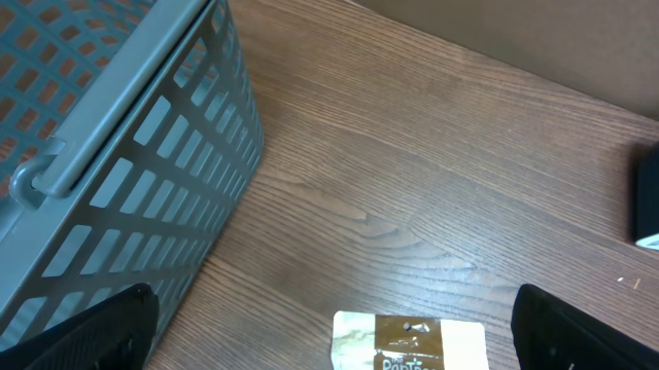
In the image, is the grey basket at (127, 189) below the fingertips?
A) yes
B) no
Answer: B
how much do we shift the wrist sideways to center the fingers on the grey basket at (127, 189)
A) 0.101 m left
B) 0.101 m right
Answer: A
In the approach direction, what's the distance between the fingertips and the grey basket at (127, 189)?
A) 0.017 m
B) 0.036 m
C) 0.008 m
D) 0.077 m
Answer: D
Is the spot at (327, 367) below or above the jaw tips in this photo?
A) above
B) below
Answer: B
